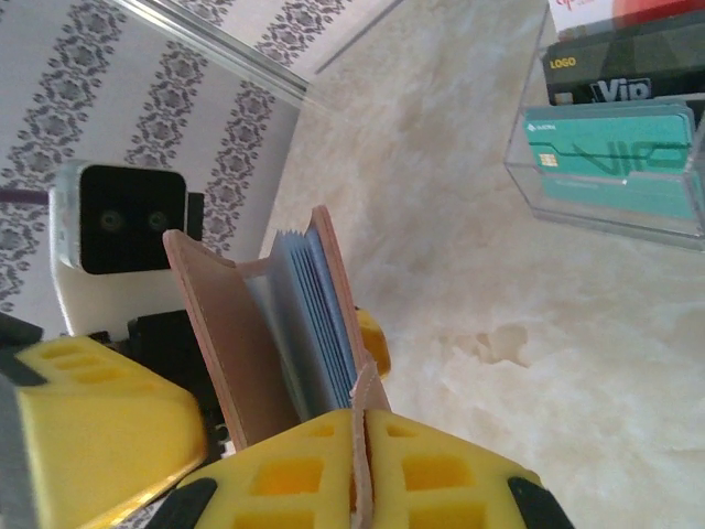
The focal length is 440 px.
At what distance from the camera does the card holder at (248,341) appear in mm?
123 mm.

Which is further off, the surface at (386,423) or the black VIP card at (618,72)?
The black VIP card at (618,72).

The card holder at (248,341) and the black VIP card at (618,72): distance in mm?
215 mm.

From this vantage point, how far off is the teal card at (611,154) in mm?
215 mm.

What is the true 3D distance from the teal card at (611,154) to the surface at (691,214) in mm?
45 mm.

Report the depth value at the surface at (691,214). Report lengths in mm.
197 mm.

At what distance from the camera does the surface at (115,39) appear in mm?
683 mm.

